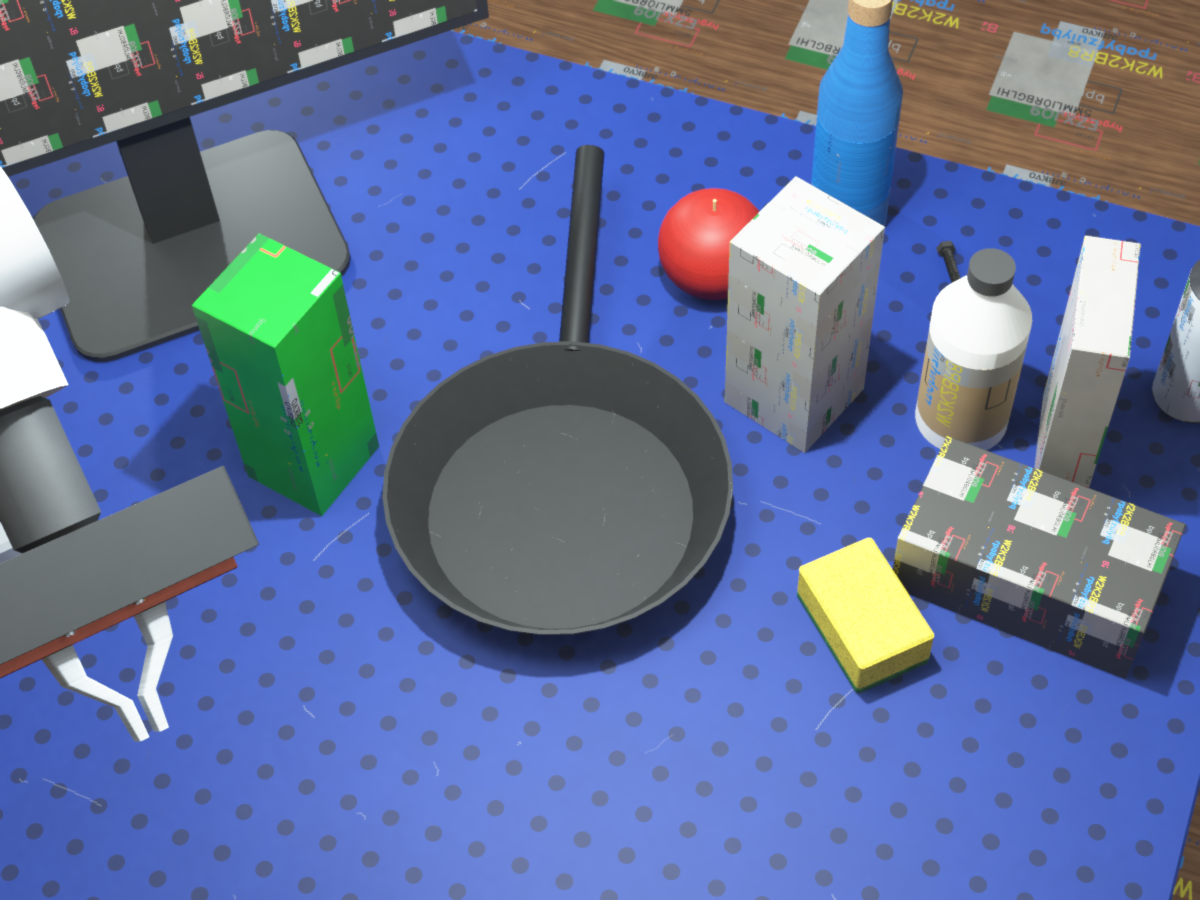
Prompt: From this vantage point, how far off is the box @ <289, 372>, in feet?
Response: approximately 4.1 feet

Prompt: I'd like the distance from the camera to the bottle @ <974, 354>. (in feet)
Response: approximately 4.3 feet

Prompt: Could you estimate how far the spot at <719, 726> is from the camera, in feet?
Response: approximately 4.2 feet

